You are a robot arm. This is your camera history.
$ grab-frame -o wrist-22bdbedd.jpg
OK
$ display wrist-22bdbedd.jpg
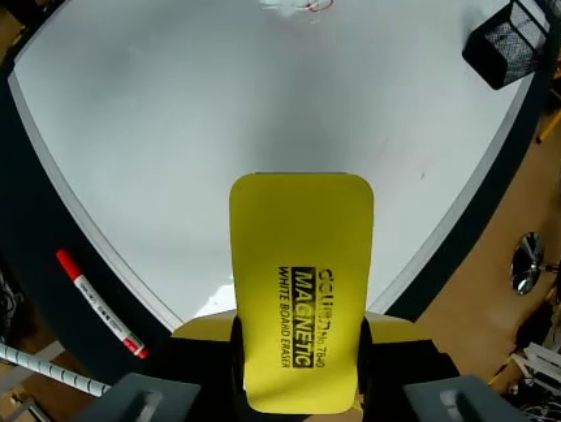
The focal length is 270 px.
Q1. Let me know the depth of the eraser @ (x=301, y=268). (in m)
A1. 0.086 meters.

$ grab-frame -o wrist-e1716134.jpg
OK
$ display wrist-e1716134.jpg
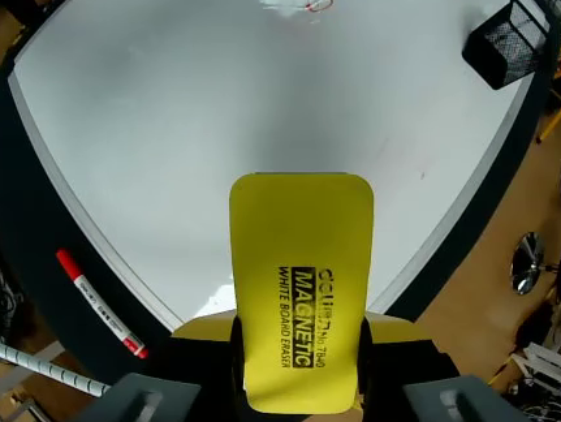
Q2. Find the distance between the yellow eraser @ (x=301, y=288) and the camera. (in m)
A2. 0.090 meters.

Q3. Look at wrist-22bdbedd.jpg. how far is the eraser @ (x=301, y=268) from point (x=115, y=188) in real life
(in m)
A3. 0.223 meters.

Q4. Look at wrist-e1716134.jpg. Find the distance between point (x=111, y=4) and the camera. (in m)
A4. 0.225 meters.

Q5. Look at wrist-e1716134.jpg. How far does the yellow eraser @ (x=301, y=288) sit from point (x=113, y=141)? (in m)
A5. 0.240 meters.

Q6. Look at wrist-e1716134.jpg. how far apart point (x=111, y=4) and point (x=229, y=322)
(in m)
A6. 0.386 meters.

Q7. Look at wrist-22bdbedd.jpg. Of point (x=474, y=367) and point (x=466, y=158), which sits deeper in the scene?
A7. Point (x=474, y=367).

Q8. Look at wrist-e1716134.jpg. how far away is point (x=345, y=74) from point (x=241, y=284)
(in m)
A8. 0.232 meters.

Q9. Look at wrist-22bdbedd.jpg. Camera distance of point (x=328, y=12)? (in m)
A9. 0.240 meters.

